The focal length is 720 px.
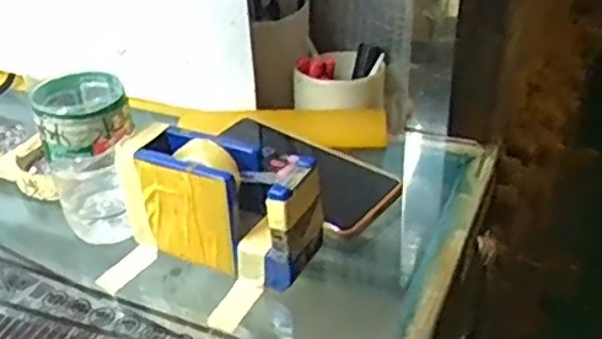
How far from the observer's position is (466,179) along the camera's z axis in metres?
0.591

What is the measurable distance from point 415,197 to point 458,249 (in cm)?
17.2

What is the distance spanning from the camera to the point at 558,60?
0.708 metres

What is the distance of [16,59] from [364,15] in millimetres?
389

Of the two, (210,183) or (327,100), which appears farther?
(327,100)

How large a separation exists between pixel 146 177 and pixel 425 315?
0.202m

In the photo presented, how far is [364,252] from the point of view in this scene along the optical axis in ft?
2.481

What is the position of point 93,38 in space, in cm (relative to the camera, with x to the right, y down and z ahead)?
(-21.1, -13.4, 72.5)

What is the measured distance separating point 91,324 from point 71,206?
102mm

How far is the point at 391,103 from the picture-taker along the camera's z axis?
29.20 inches

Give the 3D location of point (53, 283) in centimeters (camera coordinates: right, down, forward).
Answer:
(-17.5, 8.0, 49.4)

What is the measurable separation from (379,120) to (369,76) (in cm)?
5.7

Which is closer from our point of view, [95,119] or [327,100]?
[95,119]

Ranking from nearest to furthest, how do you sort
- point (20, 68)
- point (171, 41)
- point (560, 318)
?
point (560, 318)
point (171, 41)
point (20, 68)

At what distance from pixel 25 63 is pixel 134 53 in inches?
6.58

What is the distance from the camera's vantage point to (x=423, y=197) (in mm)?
680

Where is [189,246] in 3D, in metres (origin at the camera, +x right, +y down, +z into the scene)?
(-0.077, 0.053, 0.492)

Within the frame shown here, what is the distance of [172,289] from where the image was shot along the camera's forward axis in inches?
29.81

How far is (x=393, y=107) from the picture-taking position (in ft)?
2.428

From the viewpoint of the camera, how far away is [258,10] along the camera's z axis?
0.741 metres

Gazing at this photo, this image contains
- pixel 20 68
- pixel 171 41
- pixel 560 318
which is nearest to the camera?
pixel 560 318

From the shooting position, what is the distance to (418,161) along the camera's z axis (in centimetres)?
66.8

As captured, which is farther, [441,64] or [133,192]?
[441,64]
